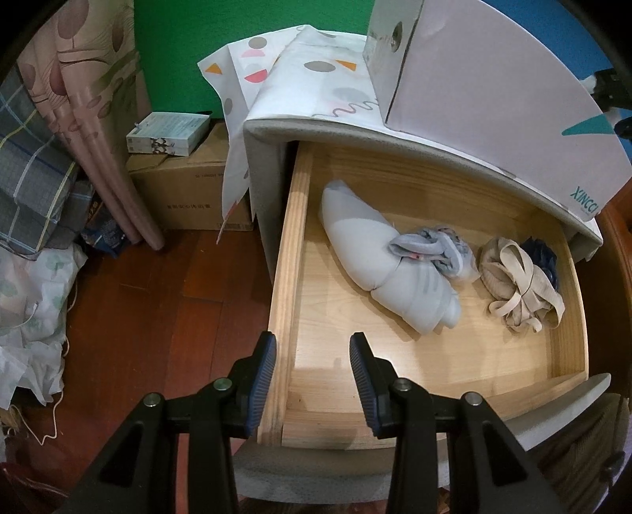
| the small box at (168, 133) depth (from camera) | 17 inches |
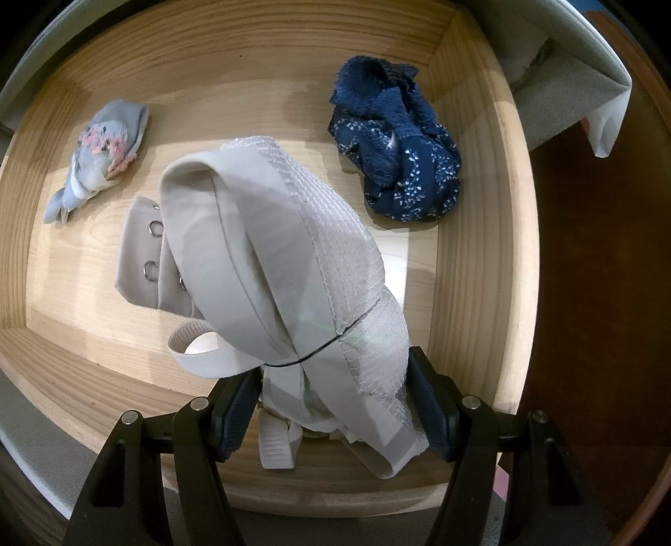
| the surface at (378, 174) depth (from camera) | 5 inches |
